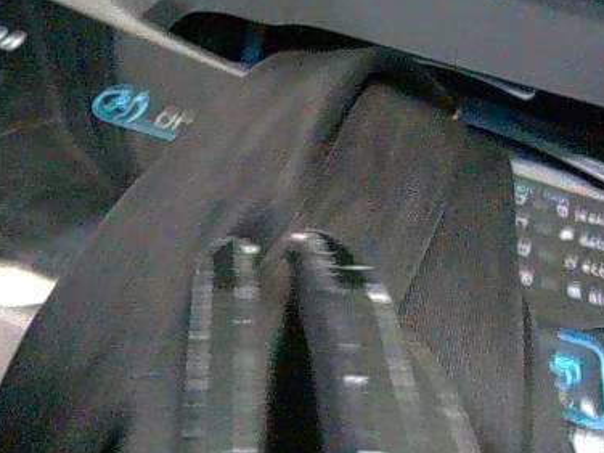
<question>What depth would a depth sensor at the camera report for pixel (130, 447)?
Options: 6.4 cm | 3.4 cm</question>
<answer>6.4 cm</answer>
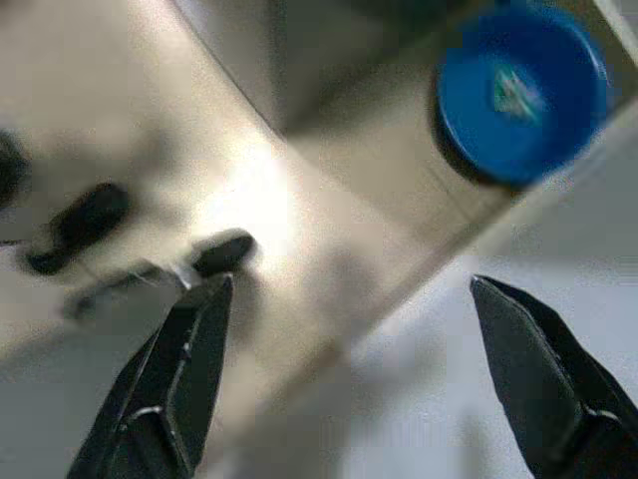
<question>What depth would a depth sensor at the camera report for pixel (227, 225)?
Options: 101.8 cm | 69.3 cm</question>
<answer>69.3 cm</answer>
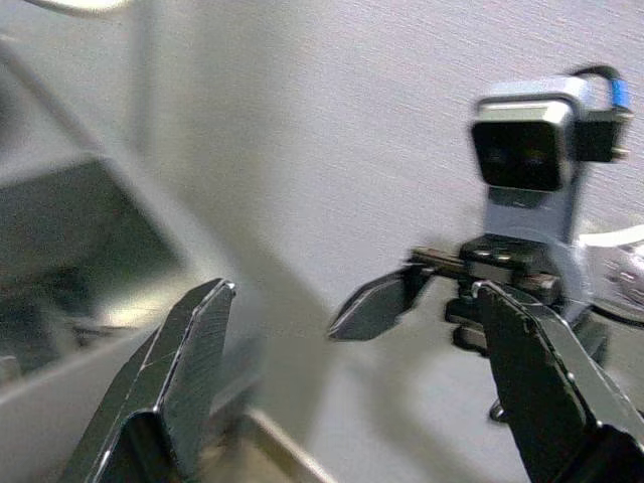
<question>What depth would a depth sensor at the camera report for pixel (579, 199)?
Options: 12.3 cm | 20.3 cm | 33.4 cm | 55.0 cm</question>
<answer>20.3 cm</answer>
